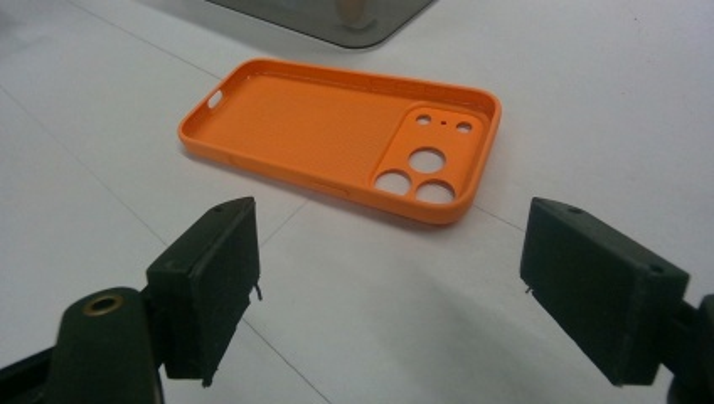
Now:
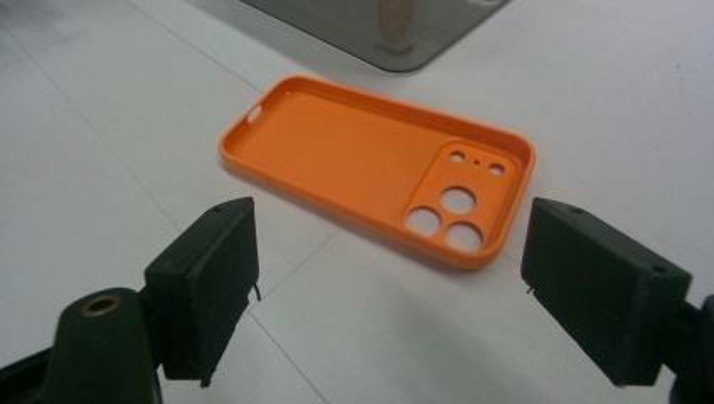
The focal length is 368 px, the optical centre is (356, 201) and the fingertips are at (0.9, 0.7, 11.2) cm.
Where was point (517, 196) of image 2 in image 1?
[485, 149]
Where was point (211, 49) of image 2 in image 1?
[168, 44]
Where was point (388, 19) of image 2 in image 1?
[345, 2]
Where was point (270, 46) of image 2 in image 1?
[228, 36]
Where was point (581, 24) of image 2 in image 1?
out of view
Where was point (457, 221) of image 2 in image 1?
[427, 180]
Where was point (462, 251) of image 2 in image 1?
[434, 204]
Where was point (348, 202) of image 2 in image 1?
[315, 173]
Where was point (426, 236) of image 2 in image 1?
[398, 196]
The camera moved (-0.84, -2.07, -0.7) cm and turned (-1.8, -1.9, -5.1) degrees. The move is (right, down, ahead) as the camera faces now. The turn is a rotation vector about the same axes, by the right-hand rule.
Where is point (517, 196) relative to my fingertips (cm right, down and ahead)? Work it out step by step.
Match in image 1: (485, 149)
Lens distortion: small
Without the rotation = (485, 149) rotated by (1.8, 1.9, 5.1) degrees = (504, 149)
Parallax in y = 149 - 196 = -47 px
Pixels from centre = 149 - 201 = -52 px
Depth = (focal length × move down - pixels from centre × move ahead) / parallax = (368 × (-2.07) - (-52) × (-0.7)) / (-47) = (-761.76 - 36.4) / (-47) = -798.16 / (-47) = 17.0 cm
Right of the camera = (x - centre x) × depth / focal length = (517 - 356) × 17.0 / 368 = 7.4 cm
Down from the camera = (y - centre y) × depth / focal length = (196 - 201) × 17.0 / 368 = -0.2 cm
From the fingertips = (right, down, depth) - fingertips = (7.4, -0.2, 17.0) - (0.9, 0.7, 11.2) = (6.5, -0.9, 5.8) cm
Between the fingers? no
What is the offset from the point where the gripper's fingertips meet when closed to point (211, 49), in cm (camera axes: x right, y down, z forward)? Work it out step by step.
Match in image 1: (168, 44)
Lens distortion: small
Without the rotation = (168, 44) rotated by (1.8, 1.9, 5.1) degrees = (196, 17)
Parallax in y = 17 - 49 = -32 px
Pixels from centre = 17 - 201 = -184 px
Depth = (focal length × move down - pixels from centre × move ahead) / parallax = (368 × (-2.07) - (-184) × (-0.7)) / (-32) = (-761.76 - 128.8) / (-32) = -890.56 / (-32) = 27.8 cm
Right of the camera ≈ -11.1 cm
Down from the camera ≈ -11.6 cm
From the fingertips = (right, down, depth) - fingertips = (-11.1, -11.6, 27.8) - (0.9, 0.7, 11.2) = (-12.0, -12.3, 16.6) cm
Between the fingers? no
